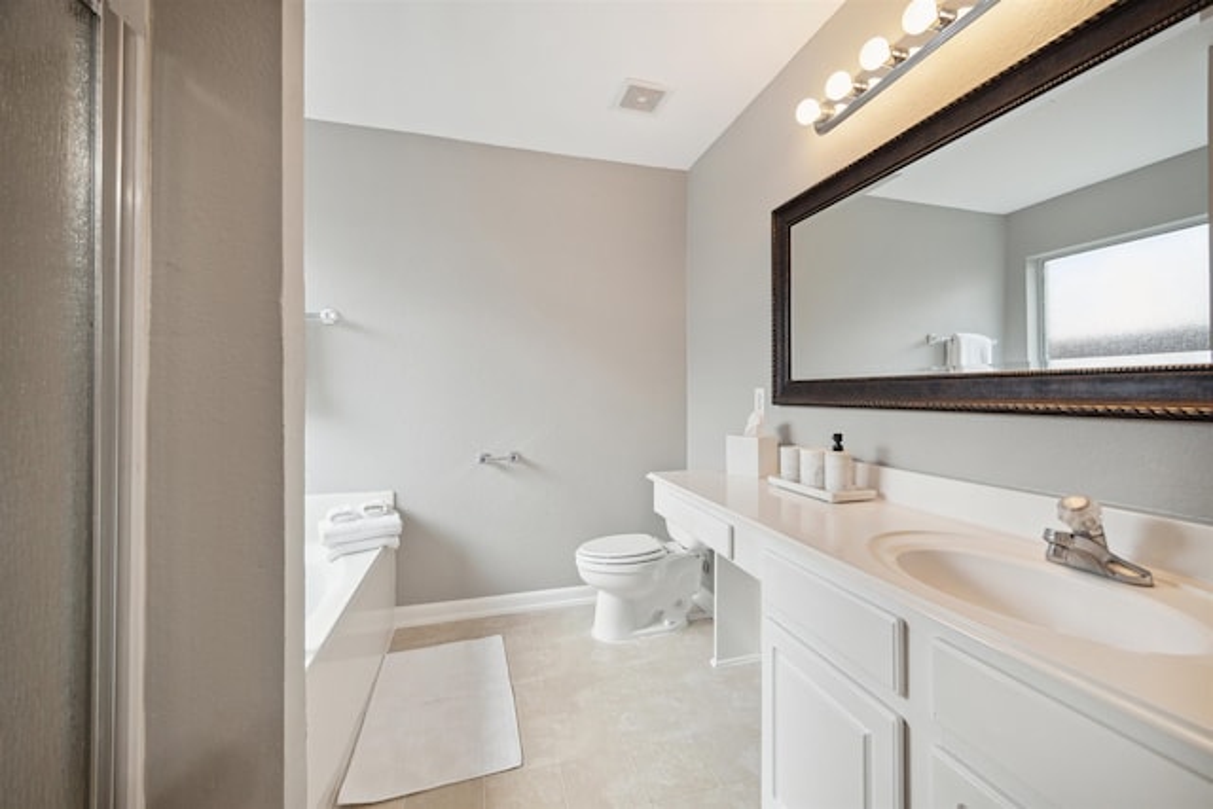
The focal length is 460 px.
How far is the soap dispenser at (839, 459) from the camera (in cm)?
139.6
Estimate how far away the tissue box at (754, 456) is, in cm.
184.0
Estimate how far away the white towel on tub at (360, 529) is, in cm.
197.9
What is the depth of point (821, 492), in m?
1.37
